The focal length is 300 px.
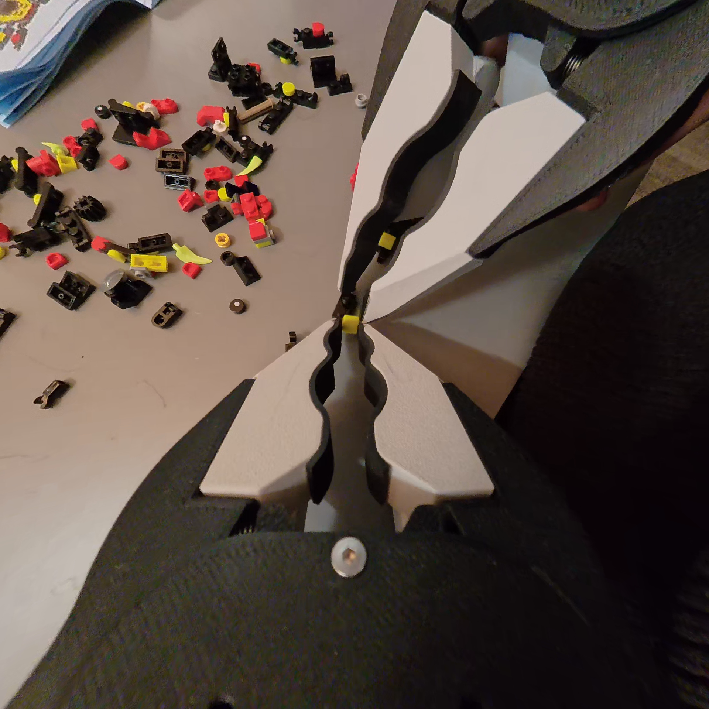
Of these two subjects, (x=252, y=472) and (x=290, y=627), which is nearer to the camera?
(x=290, y=627)

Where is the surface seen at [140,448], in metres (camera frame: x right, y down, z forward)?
(-0.104, 0.046, 0.144)

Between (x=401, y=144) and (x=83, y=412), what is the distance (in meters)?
0.188

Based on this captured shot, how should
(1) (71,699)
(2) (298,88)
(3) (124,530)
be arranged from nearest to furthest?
1. (1) (71,699)
2. (3) (124,530)
3. (2) (298,88)

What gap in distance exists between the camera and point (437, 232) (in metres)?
0.105

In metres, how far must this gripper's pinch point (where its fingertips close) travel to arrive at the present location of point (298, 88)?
0.176

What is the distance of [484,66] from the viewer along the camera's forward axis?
3.96 inches

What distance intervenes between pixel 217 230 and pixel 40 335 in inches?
4.16

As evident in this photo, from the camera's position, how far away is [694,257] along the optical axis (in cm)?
13.8

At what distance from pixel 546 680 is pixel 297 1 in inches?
14.10

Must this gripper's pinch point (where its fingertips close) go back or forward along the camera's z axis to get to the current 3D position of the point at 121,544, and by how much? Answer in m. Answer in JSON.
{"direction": "back", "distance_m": 0.097}

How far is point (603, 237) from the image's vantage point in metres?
0.177

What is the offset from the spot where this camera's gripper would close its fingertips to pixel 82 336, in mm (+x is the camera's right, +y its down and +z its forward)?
(-142, 5, 3)

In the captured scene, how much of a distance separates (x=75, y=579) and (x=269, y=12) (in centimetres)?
36.2

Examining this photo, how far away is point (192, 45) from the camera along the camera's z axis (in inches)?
8.07

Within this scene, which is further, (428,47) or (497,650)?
(428,47)

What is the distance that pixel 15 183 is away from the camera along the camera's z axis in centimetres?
16.6

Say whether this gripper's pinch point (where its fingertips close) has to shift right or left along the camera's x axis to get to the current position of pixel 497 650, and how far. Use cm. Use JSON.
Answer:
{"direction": "right", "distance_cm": 2.0}

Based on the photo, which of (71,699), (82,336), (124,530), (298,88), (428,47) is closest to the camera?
(71,699)

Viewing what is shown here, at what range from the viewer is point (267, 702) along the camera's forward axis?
0.121 feet

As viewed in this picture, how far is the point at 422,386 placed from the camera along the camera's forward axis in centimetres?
9.4

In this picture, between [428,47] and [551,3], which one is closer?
[551,3]

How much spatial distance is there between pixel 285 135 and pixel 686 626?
28.4 cm

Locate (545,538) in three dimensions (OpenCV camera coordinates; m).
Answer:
(0.036, 0.035, 0.056)

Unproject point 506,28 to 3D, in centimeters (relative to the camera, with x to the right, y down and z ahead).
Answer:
(4.5, -9.7, 8.9)

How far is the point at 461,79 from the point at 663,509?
16.1 cm

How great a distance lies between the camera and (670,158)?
3.617 feet
